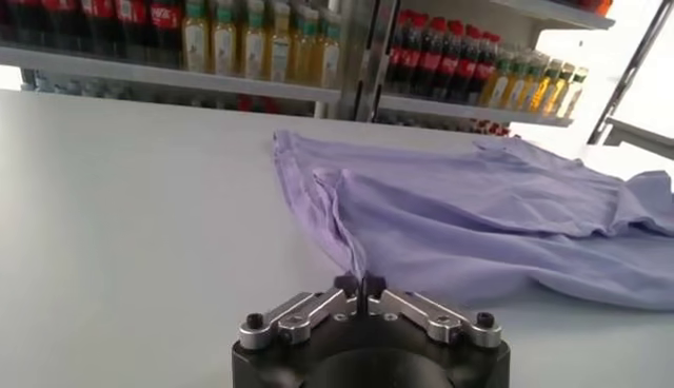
Tell me: the T-shirt at column 474, row 217 or pixel column 248, row 141, which is nearer the camera? Answer: the T-shirt at column 474, row 217
Tell me: pixel column 351, row 204 or pixel column 457, row 95, which is nearer the camera? Answer: pixel column 351, row 204
Tell me: pixel column 658, row 231 or pixel column 585, row 52, which is nearer the camera? Answer: pixel column 658, row 231
distance from the T-shirt at column 474, row 217 to pixel column 422, row 189? Answer: around 7 centimeters
Determine the distance from pixel column 248, row 141 to pixel column 653, row 292. Answer: around 40 centimeters
